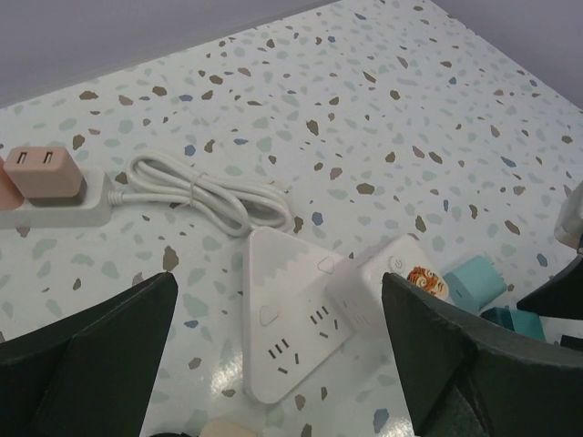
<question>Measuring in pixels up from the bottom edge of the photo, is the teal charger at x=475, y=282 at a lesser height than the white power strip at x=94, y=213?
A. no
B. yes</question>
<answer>B</answer>
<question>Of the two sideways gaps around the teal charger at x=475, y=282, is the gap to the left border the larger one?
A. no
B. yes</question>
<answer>B</answer>
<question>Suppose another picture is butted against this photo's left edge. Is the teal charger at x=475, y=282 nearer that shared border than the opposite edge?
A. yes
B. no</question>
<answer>B</answer>
